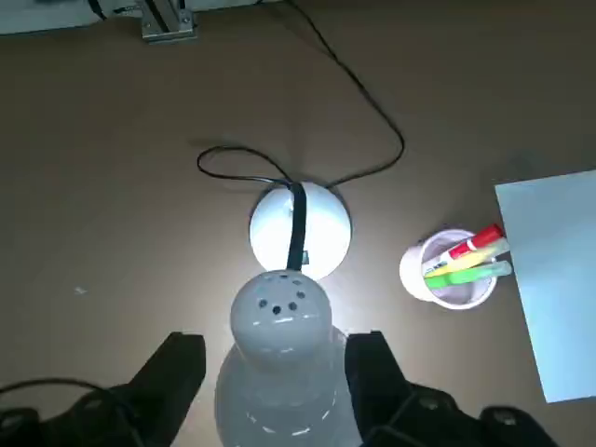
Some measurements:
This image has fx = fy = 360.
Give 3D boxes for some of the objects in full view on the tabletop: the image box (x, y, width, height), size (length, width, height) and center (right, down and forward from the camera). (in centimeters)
white cup: [400, 229, 96, 81]; [9.0, 8.3, 9.7]; [17.4, 6.1, 44.4] cm

